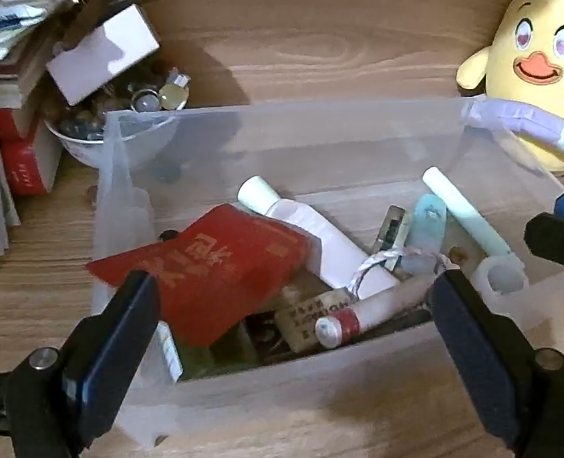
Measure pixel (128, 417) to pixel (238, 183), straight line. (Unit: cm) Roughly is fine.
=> 18
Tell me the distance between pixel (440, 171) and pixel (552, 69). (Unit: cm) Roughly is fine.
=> 13
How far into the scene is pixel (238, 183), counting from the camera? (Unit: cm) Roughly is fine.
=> 27
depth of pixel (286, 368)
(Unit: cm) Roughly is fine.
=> 13
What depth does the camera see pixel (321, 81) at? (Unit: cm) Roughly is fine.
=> 36
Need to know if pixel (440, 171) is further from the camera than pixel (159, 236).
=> Yes.
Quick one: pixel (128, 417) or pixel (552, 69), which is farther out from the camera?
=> pixel (552, 69)
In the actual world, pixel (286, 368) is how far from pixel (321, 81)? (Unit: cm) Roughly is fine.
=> 30
